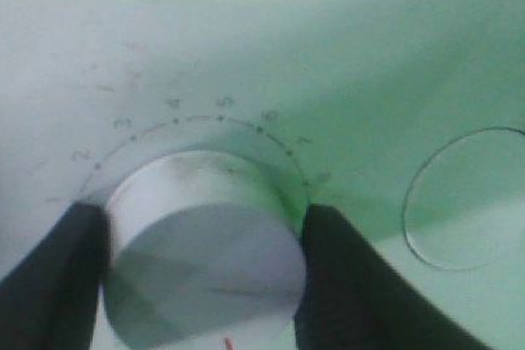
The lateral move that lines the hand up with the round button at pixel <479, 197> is 5.7 centimetres to the right.
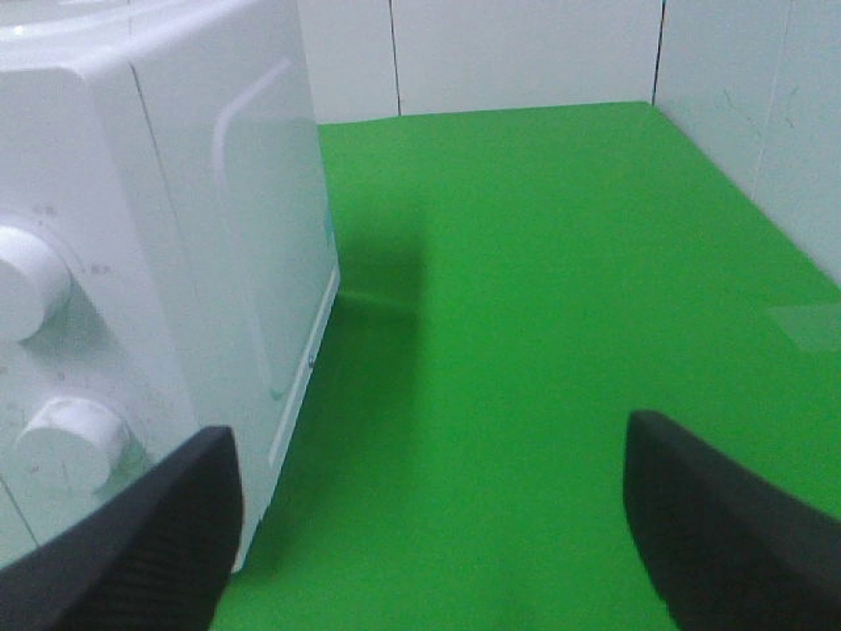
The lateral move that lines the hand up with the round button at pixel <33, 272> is 12.4 centimetres to the left.
